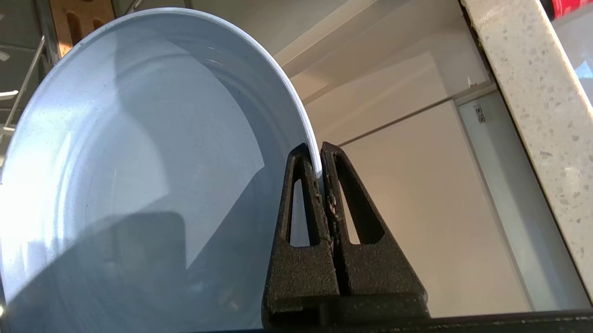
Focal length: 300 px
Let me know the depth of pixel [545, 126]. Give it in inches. 8.4in
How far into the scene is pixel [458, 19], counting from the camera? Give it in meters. 0.270m
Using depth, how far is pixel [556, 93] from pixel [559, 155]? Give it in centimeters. 4.5cm
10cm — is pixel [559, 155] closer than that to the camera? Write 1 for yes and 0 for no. 0
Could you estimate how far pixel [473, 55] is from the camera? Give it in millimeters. 264mm
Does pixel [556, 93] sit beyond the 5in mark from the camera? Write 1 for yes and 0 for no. 1
